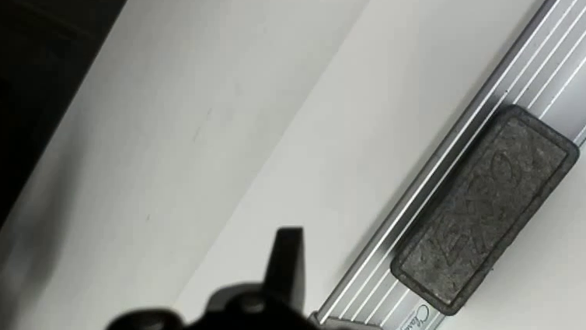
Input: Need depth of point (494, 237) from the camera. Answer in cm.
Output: 32.1 cm.
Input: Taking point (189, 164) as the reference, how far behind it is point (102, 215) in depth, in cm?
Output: 16.8 cm.
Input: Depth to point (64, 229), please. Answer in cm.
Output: 105.1 cm.
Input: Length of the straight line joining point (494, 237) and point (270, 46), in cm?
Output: 45.2 cm.
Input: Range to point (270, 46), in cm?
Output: 70.6 cm.
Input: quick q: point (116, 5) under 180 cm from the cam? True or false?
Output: True.
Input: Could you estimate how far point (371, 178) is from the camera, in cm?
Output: 46.9 cm.
